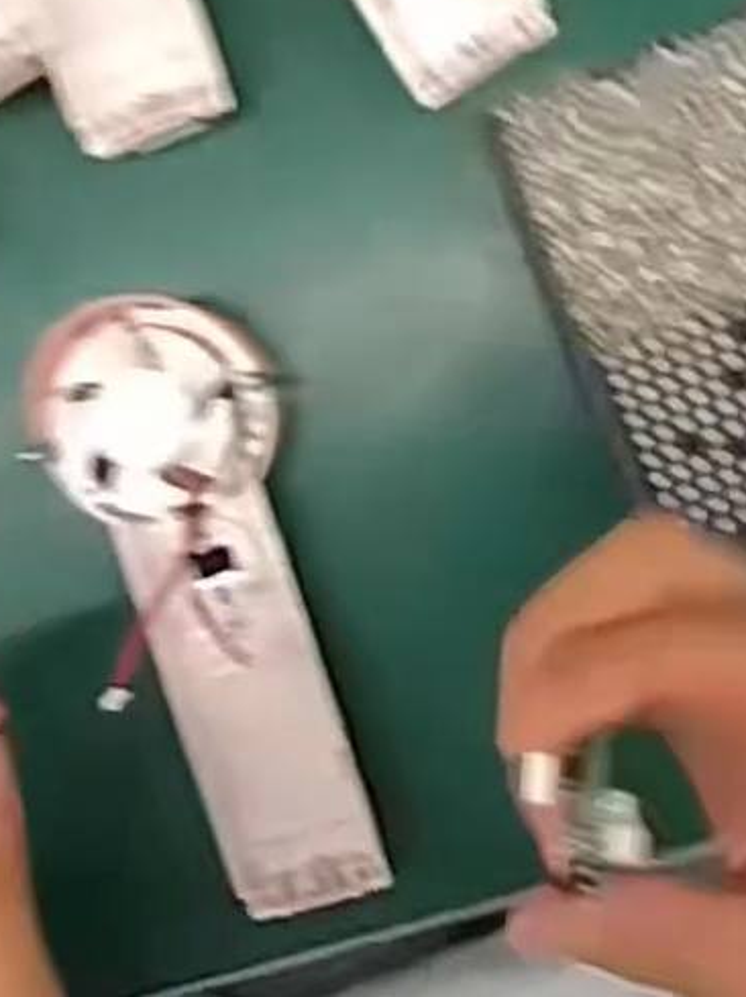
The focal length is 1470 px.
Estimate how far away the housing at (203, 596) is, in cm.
40.7
